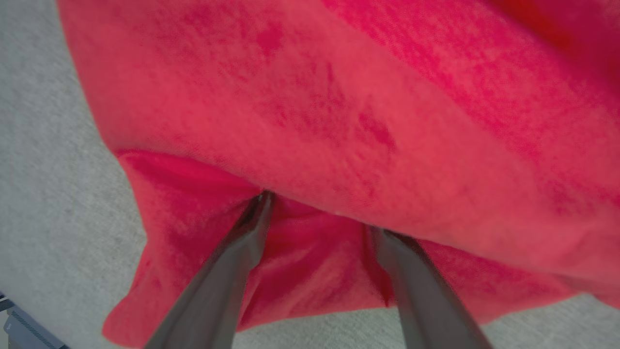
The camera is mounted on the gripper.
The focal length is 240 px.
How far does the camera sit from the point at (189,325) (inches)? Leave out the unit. 2.2
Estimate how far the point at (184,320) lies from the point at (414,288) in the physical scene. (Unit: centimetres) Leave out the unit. 6.0
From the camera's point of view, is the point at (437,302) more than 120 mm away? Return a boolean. False
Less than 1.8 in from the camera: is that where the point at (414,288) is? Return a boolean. False
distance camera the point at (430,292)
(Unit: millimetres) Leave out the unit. 63
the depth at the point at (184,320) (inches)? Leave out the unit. 2.2
